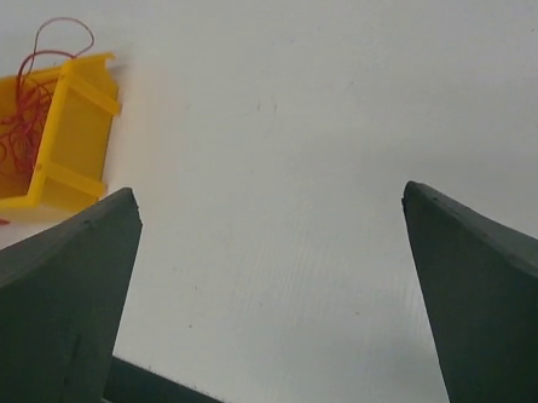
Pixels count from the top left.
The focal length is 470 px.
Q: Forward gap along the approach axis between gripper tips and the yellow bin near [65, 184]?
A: 0.154 m
